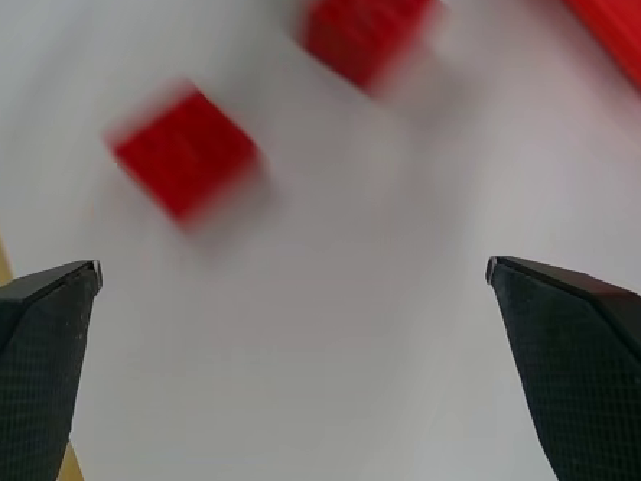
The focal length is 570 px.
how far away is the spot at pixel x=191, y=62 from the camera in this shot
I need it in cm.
18.2 cm

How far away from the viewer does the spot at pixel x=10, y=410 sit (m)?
0.065 m

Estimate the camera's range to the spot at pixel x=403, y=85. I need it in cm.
18.7 cm

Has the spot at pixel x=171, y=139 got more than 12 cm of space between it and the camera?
Yes

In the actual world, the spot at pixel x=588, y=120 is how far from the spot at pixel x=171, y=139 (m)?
0.132 m

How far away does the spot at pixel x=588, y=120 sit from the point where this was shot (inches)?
7.4 in

